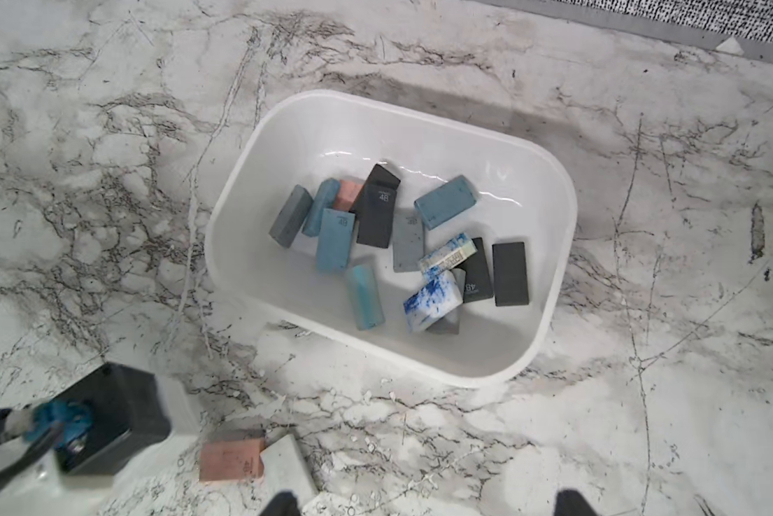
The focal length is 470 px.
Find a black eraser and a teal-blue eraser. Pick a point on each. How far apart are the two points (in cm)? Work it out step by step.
Black eraser: at (509, 253), depth ≈ 36.3 cm
Teal-blue eraser: at (336, 220), depth ≈ 37.3 cm
Difference across the image ≈ 13.7 cm
Depth difference = 37.3 − 36.3 = 1.0 cm
Distance = √(difference across the image² + depth difference²) = √(13.7² + 1.0²) = 13.7 cm
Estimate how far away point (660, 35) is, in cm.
41.9
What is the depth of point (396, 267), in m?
0.370
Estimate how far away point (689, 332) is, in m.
0.340
